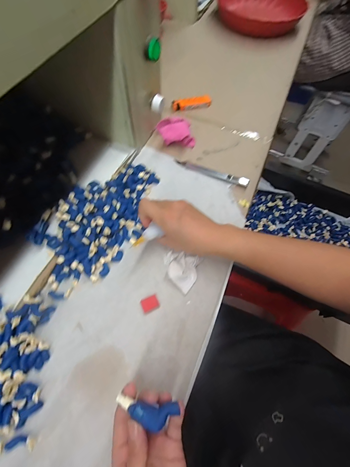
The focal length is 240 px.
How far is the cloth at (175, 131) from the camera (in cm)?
43.9
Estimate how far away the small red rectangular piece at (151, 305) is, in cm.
32.0
